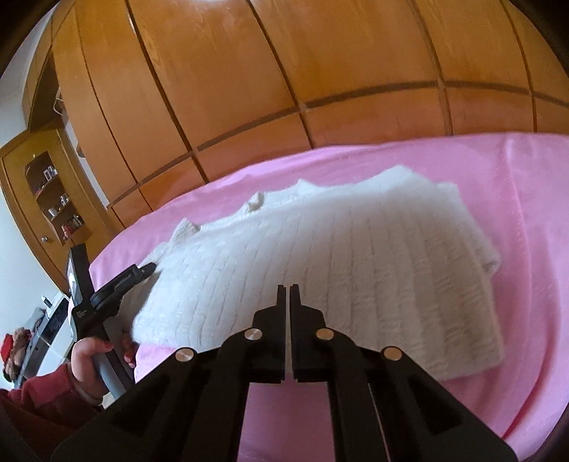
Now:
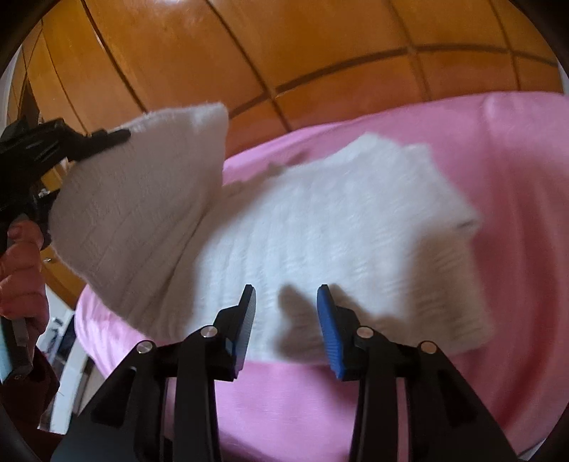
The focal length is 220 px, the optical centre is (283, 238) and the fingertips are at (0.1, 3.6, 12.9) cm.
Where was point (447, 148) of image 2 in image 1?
[469, 188]
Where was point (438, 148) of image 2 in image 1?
[462, 187]
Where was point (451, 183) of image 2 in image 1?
[477, 224]
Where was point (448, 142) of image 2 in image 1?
[471, 182]
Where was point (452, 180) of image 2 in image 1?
[476, 220]
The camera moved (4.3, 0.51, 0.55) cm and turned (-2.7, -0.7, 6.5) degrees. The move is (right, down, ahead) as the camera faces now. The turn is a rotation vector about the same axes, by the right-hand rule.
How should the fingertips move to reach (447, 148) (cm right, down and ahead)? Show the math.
In image 1: (469, 188)
Lens distortion: too large to triangulate
Depth ≈ 18.9 cm
Right of the camera ≈ 19.4 cm
Down from the camera ≈ -10.7 cm
From the fingertips = (right, down, depth) - fingertips = (19.4, -10.7, 18.9) - (0.1, 3.6, 12.9) = (19.3, -14.3, 6.0) cm
If I closed now, would that point be between the fingertips? no
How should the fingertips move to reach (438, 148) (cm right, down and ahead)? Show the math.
In image 1: (462, 187)
Lens distortion: too large to triangulate
Depth ≈ 19.7 cm
Right of the camera ≈ 18.6 cm
Down from the camera ≈ -10.8 cm
From the fingertips = (right, down, depth) - fingertips = (18.6, -10.8, 19.7) - (0.1, 3.6, 12.9) = (18.5, -14.4, 6.8) cm
If I closed now, would that point be between the fingertips? no
